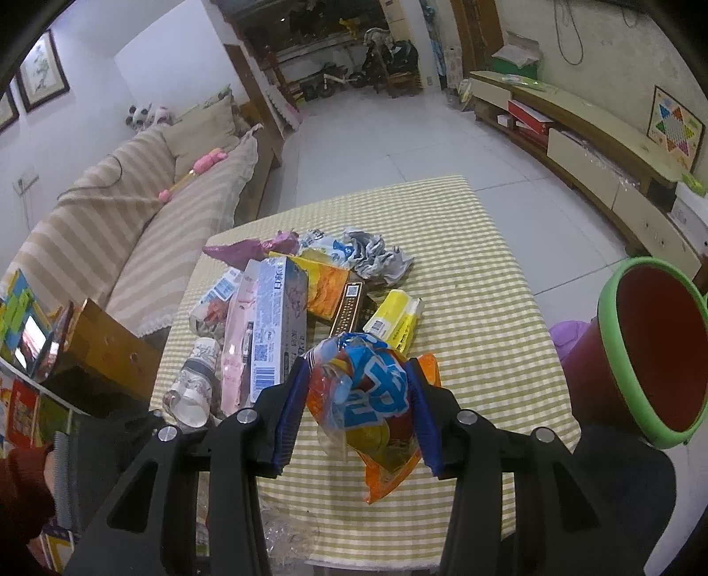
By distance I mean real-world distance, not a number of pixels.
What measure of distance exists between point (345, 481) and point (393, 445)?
15.2cm

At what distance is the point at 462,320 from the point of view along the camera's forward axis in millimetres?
274

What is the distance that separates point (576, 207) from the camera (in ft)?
2.852

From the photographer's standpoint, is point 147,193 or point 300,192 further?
point 300,192

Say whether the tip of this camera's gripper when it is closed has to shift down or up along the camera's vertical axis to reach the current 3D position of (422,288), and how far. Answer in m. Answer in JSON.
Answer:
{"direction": "up", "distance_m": 0.048}

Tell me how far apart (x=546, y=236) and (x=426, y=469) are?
1013 mm

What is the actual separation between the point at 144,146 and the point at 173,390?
160.7cm

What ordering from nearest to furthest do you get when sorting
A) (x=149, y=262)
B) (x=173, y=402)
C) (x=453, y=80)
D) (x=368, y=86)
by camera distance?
1. (x=173, y=402)
2. (x=149, y=262)
3. (x=453, y=80)
4. (x=368, y=86)

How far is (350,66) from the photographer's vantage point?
124.41 inches

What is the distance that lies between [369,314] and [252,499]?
22.8 cm

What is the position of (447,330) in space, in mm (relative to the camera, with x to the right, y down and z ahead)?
(98, 33, 272)

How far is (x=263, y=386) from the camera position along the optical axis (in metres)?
0.223

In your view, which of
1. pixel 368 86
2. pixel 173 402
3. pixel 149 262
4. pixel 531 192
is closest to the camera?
pixel 173 402

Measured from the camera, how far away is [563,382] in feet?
0.656

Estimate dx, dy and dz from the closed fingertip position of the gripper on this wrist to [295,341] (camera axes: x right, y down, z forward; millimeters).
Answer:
(-58, 5, 129)

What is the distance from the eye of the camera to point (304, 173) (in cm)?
163.6

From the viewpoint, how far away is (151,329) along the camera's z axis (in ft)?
1.701

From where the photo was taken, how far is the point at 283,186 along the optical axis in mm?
1597

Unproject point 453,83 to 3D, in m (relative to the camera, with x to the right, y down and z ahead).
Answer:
(1.044, -2.234, 2.035)

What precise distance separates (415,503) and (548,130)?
1547 mm

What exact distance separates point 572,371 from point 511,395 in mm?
220

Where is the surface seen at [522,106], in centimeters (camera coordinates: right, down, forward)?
(91.7, -103.9, 98.0)

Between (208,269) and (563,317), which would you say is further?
(563,317)

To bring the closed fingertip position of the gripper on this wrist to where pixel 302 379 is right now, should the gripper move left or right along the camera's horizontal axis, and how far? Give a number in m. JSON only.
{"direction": "left", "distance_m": 0.021}

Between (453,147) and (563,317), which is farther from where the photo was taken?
(453,147)

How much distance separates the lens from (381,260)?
287 millimetres

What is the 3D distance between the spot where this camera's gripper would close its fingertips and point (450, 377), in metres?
0.151
